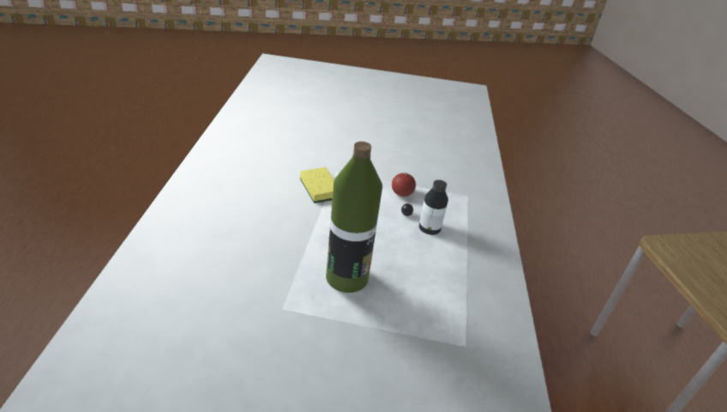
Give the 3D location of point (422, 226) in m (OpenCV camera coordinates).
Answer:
(0.135, 0.046, 1.191)

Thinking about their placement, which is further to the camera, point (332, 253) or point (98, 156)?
point (98, 156)

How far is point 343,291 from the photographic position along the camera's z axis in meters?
1.020

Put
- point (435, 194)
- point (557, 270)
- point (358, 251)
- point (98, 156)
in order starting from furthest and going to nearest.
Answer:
point (98, 156), point (557, 270), point (435, 194), point (358, 251)

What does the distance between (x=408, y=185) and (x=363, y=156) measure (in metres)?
0.414

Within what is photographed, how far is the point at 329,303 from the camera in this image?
99.5 cm

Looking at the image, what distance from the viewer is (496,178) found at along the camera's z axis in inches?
55.59

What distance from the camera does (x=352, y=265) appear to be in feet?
3.205

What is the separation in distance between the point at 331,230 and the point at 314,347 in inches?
8.31

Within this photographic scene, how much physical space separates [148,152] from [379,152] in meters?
1.574

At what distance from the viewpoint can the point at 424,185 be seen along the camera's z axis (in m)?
1.349

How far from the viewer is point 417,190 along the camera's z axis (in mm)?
1330

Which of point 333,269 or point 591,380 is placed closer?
point 333,269

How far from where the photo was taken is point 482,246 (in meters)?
1.177

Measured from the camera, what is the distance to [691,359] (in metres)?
1.873

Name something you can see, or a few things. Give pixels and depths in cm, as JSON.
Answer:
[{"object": "bottle", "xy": [434, 209], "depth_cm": 114.6}, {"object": "sponge", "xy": [318, 184], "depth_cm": 126.1}]

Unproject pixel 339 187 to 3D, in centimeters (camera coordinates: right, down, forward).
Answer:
(-4.1, -3.2, 89.1)

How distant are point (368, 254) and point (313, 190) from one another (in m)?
0.318
